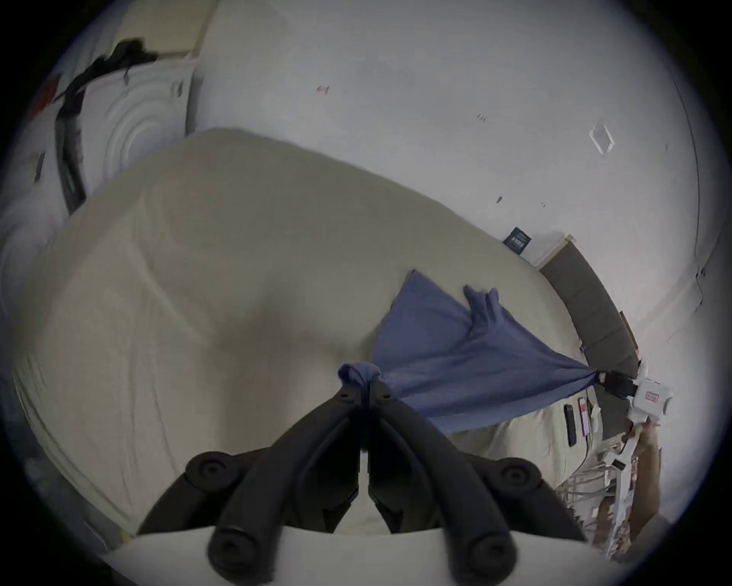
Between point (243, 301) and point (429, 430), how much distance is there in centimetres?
28.2

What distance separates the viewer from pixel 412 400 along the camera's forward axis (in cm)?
27.2

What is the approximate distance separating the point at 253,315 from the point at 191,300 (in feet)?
0.312

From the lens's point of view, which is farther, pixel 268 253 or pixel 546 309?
pixel 546 309

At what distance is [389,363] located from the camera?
0.300m

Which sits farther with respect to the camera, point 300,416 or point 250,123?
point 250,123

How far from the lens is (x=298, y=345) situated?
0.269 meters

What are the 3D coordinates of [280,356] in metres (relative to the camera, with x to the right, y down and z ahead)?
(-0.108, 0.078, 0.250)

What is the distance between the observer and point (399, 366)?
0.991ft

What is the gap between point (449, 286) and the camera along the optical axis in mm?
497

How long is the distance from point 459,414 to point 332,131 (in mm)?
1051

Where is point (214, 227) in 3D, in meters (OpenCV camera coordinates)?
(-0.275, -0.119, 0.316)

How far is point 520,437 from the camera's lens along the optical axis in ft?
1.032

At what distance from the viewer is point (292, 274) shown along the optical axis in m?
0.332

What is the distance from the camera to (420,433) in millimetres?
65

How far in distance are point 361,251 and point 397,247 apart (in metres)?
0.110

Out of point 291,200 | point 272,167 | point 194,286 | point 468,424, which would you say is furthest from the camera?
point 272,167

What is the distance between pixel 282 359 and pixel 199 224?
29.6 centimetres

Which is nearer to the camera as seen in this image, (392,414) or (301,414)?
(392,414)

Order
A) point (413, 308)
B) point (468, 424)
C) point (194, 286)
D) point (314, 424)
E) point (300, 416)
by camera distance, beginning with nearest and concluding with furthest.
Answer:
point (314, 424), point (300, 416), point (194, 286), point (468, 424), point (413, 308)

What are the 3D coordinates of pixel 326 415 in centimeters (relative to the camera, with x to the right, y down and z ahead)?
(-1.6, 4.9, 7.9)

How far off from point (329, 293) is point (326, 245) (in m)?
0.113

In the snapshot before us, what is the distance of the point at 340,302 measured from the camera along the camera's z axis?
1.107ft
